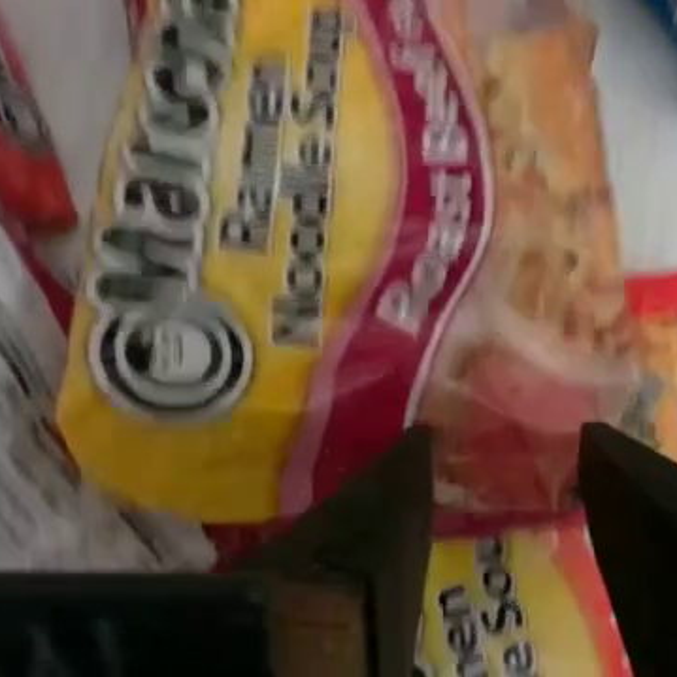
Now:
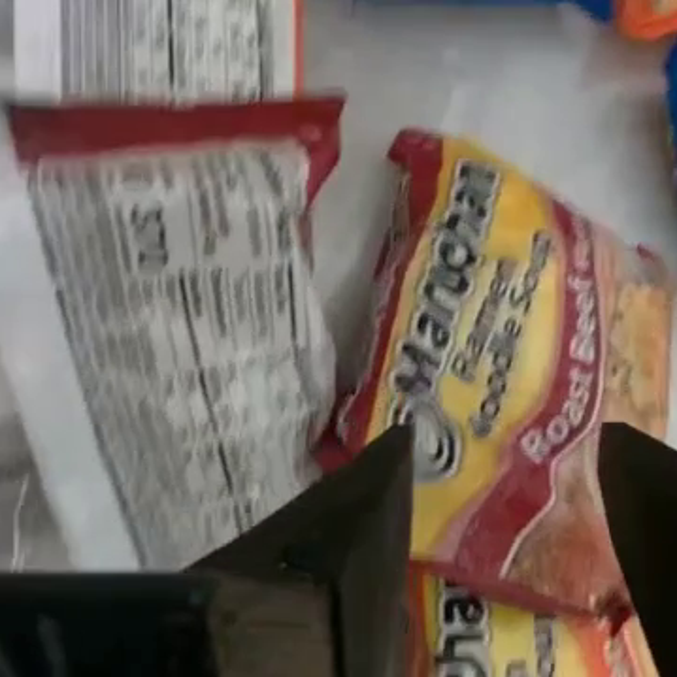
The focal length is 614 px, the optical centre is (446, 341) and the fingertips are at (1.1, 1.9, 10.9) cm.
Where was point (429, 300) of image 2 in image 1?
[144, 157]
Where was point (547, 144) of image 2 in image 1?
out of view
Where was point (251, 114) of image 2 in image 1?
out of view
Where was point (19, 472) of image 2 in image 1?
out of view
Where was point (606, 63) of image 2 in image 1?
out of view
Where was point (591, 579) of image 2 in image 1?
[539, 468]
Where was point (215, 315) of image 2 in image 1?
out of view
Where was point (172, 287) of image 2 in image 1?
out of view
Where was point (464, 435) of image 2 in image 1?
[255, 330]
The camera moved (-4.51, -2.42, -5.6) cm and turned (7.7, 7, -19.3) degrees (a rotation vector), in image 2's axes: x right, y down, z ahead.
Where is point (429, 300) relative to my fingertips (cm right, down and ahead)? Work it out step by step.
Match in image 1: (144, 157)
Lens distortion: small
Corrected for the turn = (144, 157) rotated by (-7.7, -7, 19.3) degrees = (129, 131)
Disparity in x = 129 − 429 = -300 px
Pixels from centre = 129 − 446 = -317 px
Depth = (focal length × move right − pixels from centre × move ahead) ÷ disparity = (614 × (-4.51) − (-317) × (-5.6)) ÷ (-300) = (-2769.14 − 1775.2) ÷ (-300) = -4544.34 ÷ (-300) = 15.1 cm
Right of the camera = (x − centre x) × depth ÷ focal length = (429 − 446) × 15.1 ÷ 614 = -0.4 cm
Down from the camera = (y − centre y) × depth ÷ focal length = (300 − 341) × 15.1 ÷ 614 = -1.0 cm
Offset = (right, down, depth) − fingertips = (-0.4, -1.0, 15.1) − (1.1, 1.9, 10.9) = (-1.5, -2.9, 4.2) cm
Between the fingers? no
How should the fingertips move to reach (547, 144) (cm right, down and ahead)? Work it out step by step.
Match in image 1: out of view, so can't triangulate
Depth by eye ≈ 23.2 cm
Right of the camera = (x − centre x) × depth ÷ focal length = (547 − 446) × 23.2 ÷ 614 = 3.8 cm
Down from the camera = (y − centre y) × depth ÷ focal length = (144 − 341) × 23.2 ÷ 614 = -7.4 cm
Offset = (right, down, depth) − fingertips = (3.8, -7.4, 23.2) − (1.1, 1.9, 10.9) = (2.7, -9.3, 12.3) cm
Between the fingers? no
